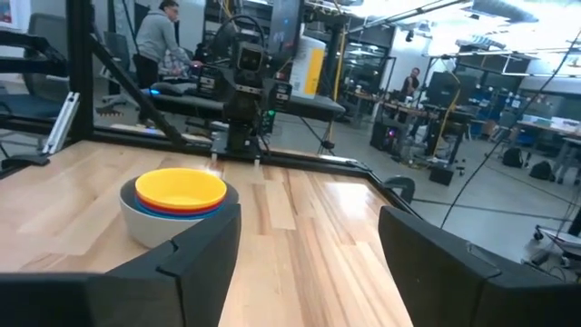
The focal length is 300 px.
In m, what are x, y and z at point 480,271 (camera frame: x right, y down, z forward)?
(0.040, 0.022, 0.061)

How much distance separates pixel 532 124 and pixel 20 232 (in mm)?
6381

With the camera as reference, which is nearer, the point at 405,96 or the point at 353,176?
the point at 353,176

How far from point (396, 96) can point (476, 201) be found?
2.059 m

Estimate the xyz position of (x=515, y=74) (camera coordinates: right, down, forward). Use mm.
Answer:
(3744, -1507, 4794)

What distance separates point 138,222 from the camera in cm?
34.8

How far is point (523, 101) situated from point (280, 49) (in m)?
5.478

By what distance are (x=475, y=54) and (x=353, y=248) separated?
555.5 cm

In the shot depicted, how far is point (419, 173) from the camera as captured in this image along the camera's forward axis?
417.7 centimetres

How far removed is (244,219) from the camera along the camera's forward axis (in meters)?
0.488

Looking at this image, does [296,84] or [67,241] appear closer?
[67,241]

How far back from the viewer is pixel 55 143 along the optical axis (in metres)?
0.596

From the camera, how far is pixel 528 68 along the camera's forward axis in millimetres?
4744

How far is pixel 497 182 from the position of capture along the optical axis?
4585 millimetres

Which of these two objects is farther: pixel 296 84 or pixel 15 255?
pixel 296 84

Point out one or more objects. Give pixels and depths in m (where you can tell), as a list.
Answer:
- yellow bowl [180,189]: 0.430 m
- grey bowl [149,218]: 0.337 m
- person [160,36]

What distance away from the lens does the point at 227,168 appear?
27.30 inches

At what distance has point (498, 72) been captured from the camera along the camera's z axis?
4836 millimetres
